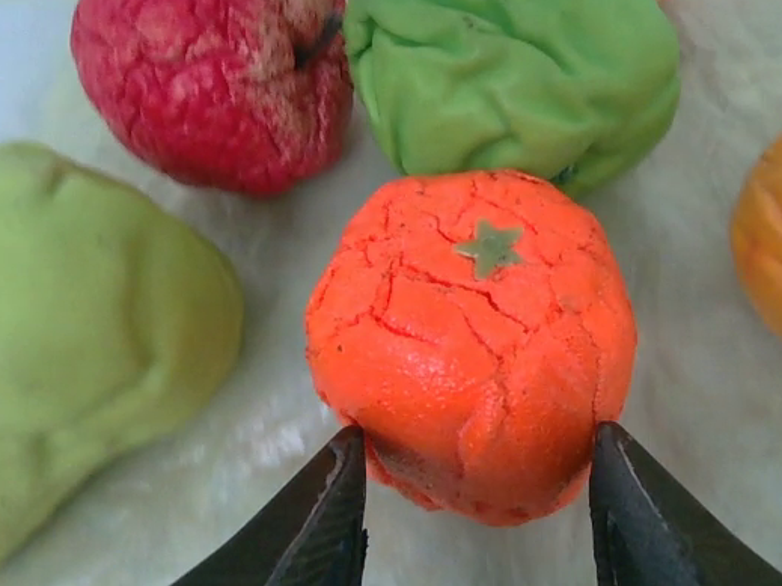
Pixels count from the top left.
**Question:** Which side of the image, right or left, is farther from the red apple?
**Answer:** right

**Question:** If the gripper ignored the item closer to the image's bottom edge, which of the red apple or the orange fruit at (x=470, y=330) would it pick?
**Answer:** the red apple

**Question:** Looking through the wrist camera, on which side of the gripper would you not find the red apple: right or left?
**Answer:** right

**Question:** Horizontally speaking, is the green pear between the green round fruit at (x=508, y=29) and the right edge of the image?
**Answer:** no

**Question:** The arm must reach the green pear, starting from the orange fruit at (x=470, y=330); which direction across the image is that, right or left?
**Answer:** left

**Question:** Taking min over x of the image's centre point and the plastic bag at (x=704, y=390), which would be picked, the centre or the object?
**Answer:** the centre

